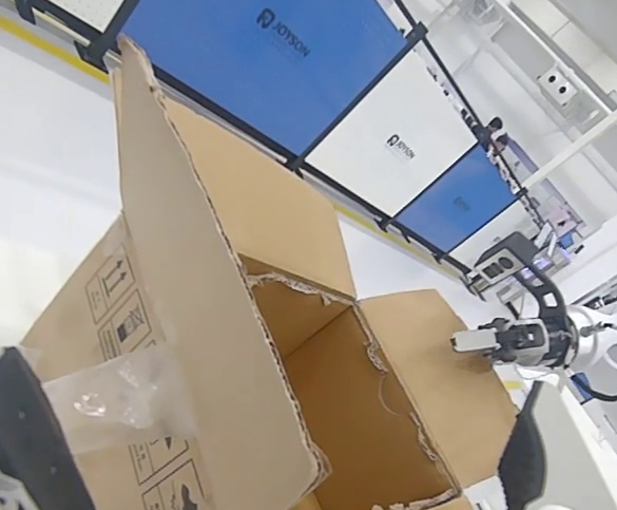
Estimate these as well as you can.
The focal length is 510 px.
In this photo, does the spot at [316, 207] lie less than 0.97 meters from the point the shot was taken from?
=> yes
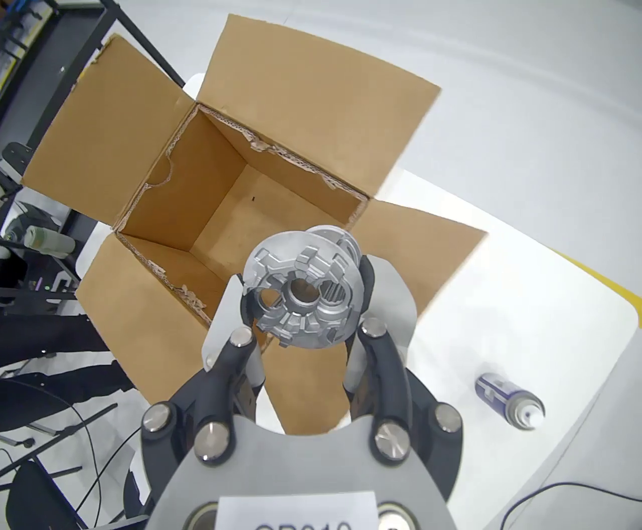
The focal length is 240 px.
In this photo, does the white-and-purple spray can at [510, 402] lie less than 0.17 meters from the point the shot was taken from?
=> no
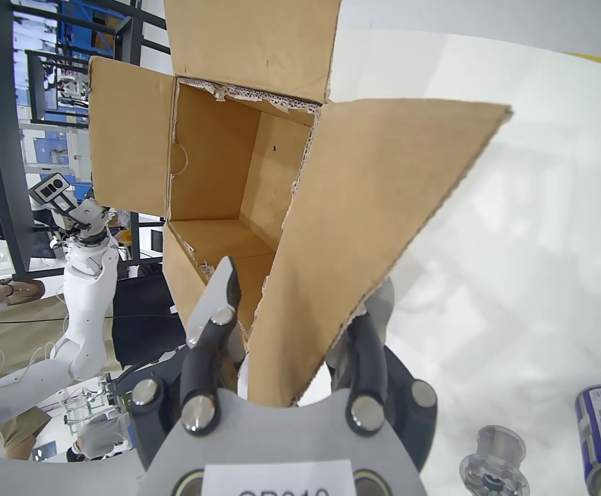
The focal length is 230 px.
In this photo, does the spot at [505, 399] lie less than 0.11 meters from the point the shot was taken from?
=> no
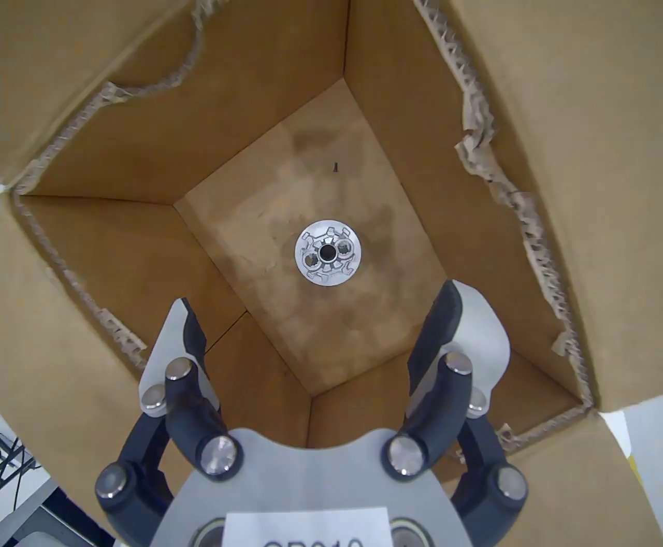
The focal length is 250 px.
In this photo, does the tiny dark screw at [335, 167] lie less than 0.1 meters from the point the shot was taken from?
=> no
